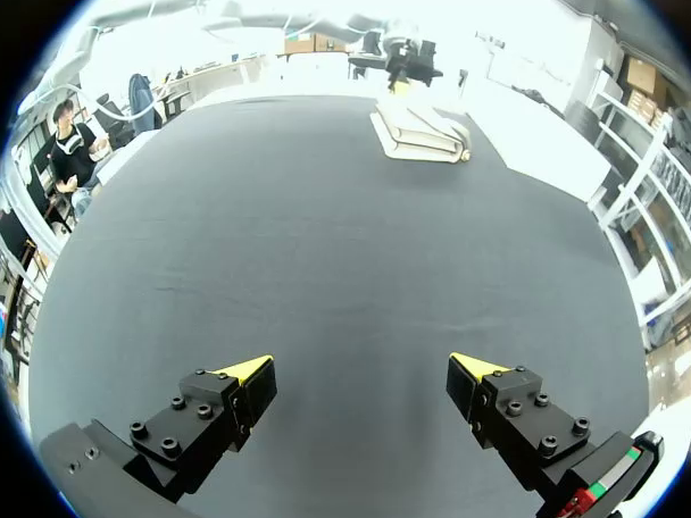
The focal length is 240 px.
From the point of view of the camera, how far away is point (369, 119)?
0.469m

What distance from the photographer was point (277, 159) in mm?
358

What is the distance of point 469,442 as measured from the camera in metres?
0.143

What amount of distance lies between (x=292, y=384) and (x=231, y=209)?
0.752ft

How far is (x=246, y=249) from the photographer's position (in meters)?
0.252

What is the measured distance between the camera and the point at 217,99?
0.641m

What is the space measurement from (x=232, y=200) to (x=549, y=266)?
1.514 feet

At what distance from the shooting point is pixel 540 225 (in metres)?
0.308

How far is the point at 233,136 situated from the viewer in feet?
1.379

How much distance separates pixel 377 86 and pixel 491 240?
70.8 cm

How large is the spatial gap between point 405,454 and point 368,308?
137 millimetres

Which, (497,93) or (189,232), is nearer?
(189,232)

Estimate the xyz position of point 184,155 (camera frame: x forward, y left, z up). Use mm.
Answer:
(390, 340, 221)

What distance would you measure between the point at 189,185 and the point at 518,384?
1.459 ft

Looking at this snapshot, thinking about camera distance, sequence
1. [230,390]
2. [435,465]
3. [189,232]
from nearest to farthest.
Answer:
[230,390] < [435,465] < [189,232]

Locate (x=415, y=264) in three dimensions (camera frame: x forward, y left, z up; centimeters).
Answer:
(24.9, -7.4, -0.5)

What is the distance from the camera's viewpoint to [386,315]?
8.44 inches

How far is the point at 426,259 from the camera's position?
253mm

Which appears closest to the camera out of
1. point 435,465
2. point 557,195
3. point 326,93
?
point 435,465

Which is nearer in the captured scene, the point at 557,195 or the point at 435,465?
the point at 435,465

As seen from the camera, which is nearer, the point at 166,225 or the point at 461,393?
the point at 461,393

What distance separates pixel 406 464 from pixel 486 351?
0.130 metres

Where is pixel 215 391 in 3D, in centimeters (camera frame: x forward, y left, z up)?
(6.4, 4.5, -4.4)
